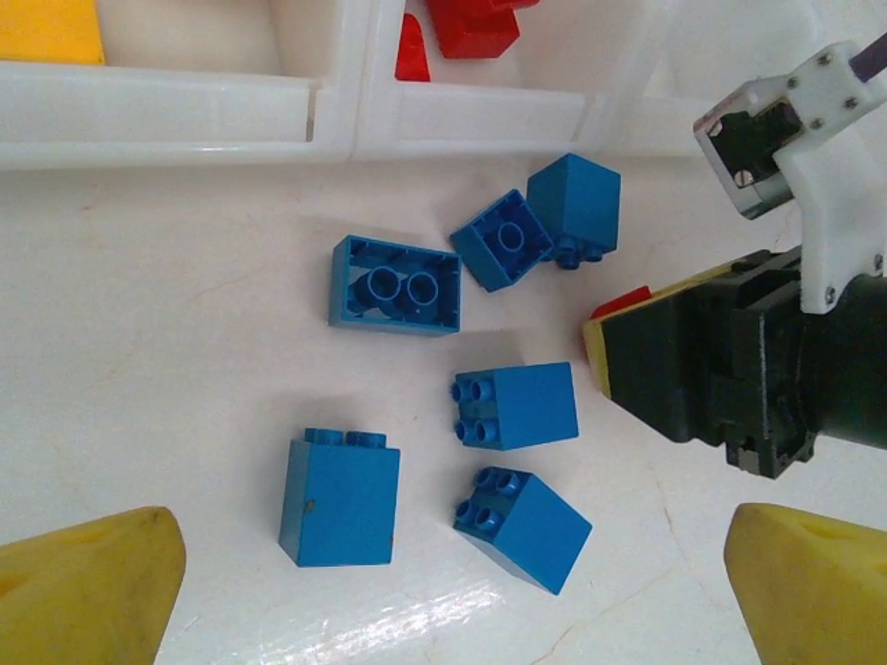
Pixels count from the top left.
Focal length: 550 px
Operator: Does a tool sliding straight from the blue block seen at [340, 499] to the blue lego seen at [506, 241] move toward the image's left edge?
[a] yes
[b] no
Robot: [b] no
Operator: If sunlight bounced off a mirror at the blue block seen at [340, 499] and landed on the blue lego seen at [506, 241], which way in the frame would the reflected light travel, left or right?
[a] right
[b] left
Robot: [a] right
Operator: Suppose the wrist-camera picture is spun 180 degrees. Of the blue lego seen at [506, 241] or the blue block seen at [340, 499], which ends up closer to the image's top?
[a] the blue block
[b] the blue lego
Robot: [a] the blue block
